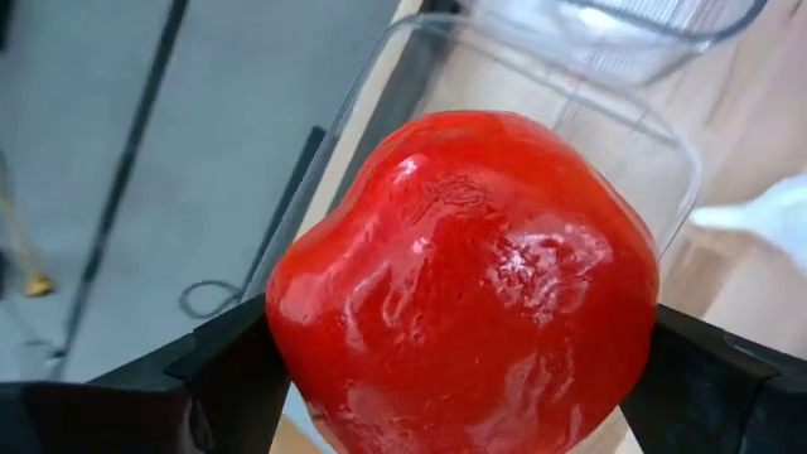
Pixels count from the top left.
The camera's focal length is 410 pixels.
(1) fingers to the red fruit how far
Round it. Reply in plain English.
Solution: Something like 4 cm.
